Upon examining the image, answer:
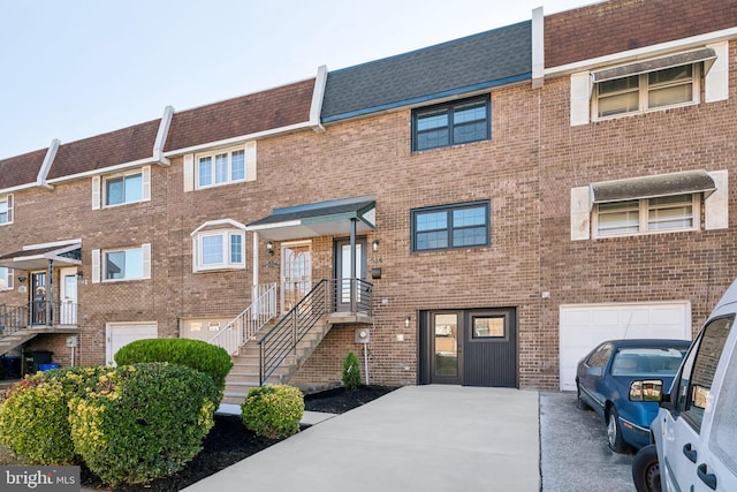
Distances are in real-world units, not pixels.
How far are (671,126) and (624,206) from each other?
1.81 m

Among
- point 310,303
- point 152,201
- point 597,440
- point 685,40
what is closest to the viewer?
point 597,440

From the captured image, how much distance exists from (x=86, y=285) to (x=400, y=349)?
1126 centimetres

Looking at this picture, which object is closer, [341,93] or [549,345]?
[549,345]

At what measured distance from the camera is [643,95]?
996 cm

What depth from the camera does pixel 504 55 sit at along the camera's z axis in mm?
11078

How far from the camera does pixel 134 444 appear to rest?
448 cm

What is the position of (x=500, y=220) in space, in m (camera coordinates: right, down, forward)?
(3.02, -0.58, 10.86)

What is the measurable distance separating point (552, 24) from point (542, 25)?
0.30m

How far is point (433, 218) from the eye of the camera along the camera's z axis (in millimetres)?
11641

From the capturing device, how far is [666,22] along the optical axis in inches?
380

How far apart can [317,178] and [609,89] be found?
727cm

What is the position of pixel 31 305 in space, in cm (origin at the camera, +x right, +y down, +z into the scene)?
(-1181, 210, 1659)

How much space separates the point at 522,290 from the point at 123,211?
41.9 ft

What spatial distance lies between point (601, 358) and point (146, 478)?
19.8 feet

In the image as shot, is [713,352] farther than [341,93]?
No

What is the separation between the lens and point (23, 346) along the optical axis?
16719mm

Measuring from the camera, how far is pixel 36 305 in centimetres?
1670

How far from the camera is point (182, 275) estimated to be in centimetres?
1438

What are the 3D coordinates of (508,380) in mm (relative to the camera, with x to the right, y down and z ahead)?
(3152, 3035, 10664)

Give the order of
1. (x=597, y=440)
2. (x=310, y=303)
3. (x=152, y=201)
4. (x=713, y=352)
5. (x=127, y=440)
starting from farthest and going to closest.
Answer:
(x=152, y=201)
(x=310, y=303)
(x=597, y=440)
(x=127, y=440)
(x=713, y=352)

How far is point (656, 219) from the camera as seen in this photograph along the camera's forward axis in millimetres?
9695

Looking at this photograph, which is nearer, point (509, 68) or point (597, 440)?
point (597, 440)
